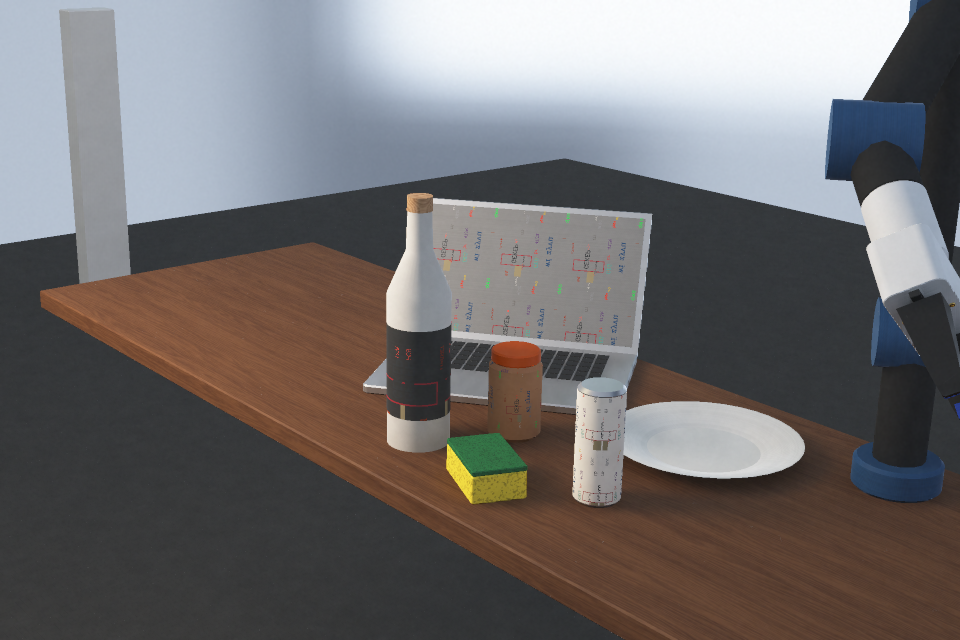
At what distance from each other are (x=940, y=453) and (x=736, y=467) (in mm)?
2523

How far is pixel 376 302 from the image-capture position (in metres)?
2.13

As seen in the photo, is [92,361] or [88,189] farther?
[88,189]

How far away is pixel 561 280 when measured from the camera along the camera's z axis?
1.92 meters

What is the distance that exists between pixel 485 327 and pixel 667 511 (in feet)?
1.87

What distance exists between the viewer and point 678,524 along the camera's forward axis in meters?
1.40

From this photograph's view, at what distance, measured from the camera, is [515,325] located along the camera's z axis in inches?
75.63

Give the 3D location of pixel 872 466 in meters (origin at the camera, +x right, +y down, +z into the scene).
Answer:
(0.435, 0.162, 1.468)

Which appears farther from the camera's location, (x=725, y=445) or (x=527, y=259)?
(x=527, y=259)

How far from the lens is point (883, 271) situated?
1.11 metres

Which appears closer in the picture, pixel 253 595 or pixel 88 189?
pixel 253 595

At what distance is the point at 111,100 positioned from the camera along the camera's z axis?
474.1 centimetres

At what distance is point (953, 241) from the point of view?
4.597 ft

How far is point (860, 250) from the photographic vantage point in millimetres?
6033

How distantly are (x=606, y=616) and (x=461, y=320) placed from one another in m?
0.76

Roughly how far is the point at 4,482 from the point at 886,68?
9.385 feet

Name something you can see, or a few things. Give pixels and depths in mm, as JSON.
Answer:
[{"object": "bottle", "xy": [419, 340], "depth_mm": 1522}, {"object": "laptop", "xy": [540, 293], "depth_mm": 1922}]

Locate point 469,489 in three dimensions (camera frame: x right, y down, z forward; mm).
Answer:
(-11, 184, 1435)
